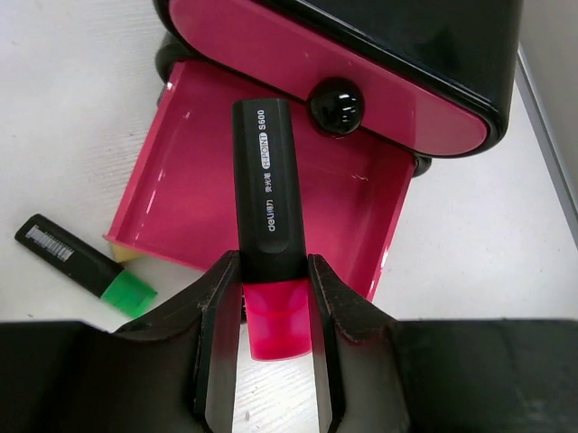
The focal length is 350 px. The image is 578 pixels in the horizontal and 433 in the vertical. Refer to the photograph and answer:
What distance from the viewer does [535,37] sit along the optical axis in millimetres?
487

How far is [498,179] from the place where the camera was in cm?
42.1

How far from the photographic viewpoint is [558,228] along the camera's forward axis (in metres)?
0.44

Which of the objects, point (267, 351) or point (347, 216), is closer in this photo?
point (267, 351)

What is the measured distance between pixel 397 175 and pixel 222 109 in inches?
5.19

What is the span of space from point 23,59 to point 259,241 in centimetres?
26.7

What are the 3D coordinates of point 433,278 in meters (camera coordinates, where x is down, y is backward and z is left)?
(0.060, -0.369, -0.149)

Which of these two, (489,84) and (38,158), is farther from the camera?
(38,158)

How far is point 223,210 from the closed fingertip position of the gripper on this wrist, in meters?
0.10

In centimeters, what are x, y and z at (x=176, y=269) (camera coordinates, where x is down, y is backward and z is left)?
(3.9, -28.6, 9.3)

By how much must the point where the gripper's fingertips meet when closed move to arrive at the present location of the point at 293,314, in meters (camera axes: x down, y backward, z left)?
(0.021, 0.009, -0.007)

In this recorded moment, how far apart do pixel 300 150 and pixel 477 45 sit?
0.13 meters

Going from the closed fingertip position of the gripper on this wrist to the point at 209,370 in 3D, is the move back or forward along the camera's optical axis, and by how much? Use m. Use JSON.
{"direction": "back", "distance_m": 0.062}

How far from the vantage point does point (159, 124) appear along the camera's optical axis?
200 millimetres

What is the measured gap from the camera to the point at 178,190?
230 millimetres

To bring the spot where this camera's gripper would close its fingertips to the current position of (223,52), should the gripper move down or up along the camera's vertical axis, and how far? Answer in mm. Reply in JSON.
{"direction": "up", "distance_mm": 103}

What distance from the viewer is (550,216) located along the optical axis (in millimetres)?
442

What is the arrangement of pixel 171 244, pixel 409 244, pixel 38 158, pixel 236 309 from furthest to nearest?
1. pixel 409 244
2. pixel 38 158
3. pixel 171 244
4. pixel 236 309

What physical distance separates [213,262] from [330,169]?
109 millimetres

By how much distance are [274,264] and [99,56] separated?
0.859ft

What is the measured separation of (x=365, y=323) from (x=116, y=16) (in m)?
0.34

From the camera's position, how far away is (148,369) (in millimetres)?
53

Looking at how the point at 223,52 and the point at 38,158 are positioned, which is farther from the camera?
the point at 38,158

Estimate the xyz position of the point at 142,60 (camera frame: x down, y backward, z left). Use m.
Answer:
(-0.138, -0.300, 0.128)

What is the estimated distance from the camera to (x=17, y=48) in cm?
26.9

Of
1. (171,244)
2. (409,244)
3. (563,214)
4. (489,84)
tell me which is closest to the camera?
(489,84)

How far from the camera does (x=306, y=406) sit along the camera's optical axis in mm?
307
